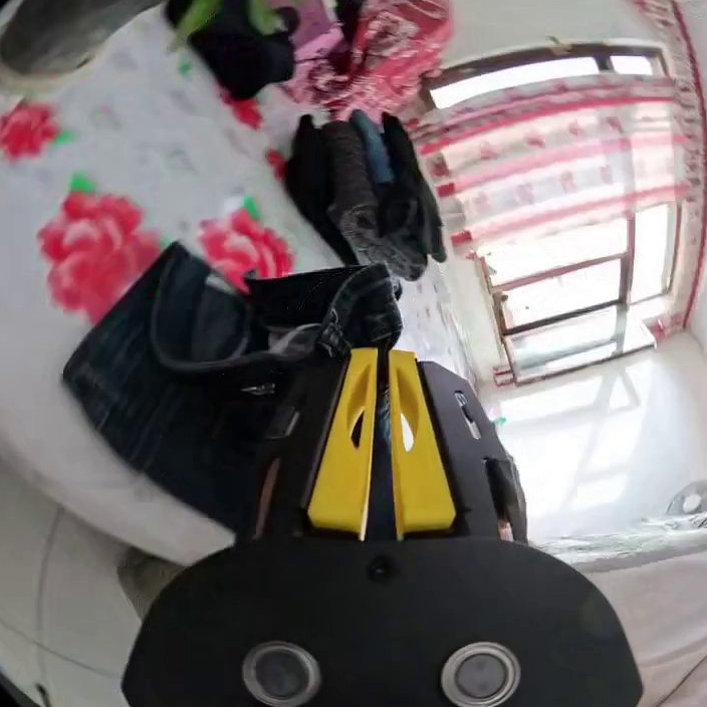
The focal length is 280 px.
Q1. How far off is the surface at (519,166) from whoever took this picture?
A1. 139.5 centimetres.

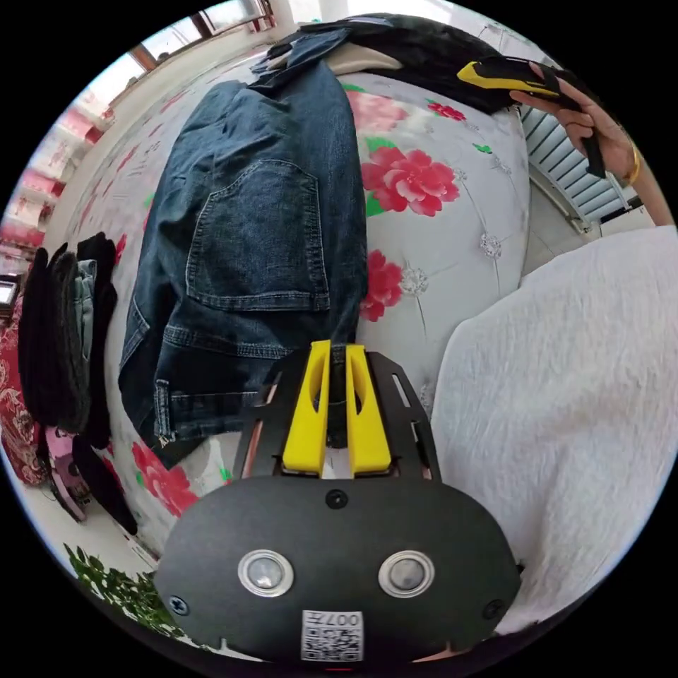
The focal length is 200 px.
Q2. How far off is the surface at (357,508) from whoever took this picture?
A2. 4.3 centimetres.

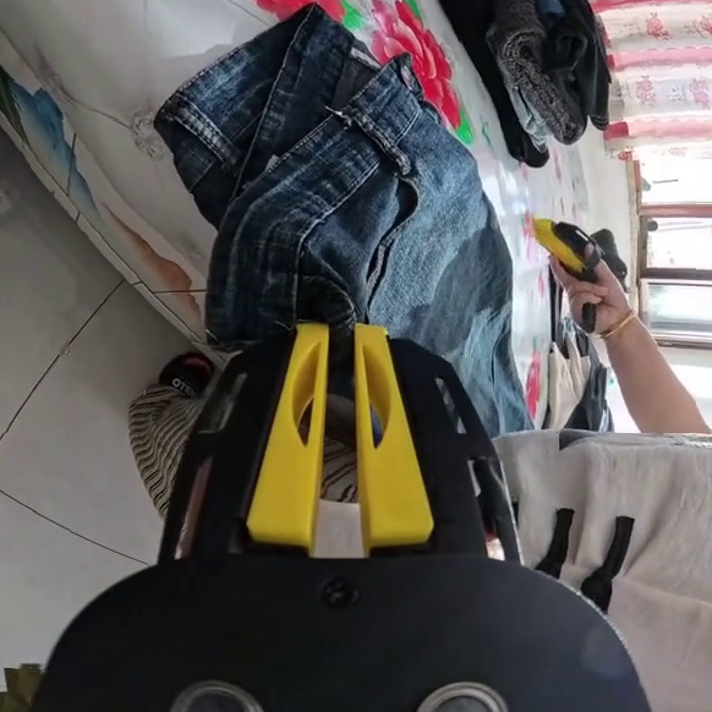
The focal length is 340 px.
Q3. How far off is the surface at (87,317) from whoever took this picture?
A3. 73.1 centimetres.

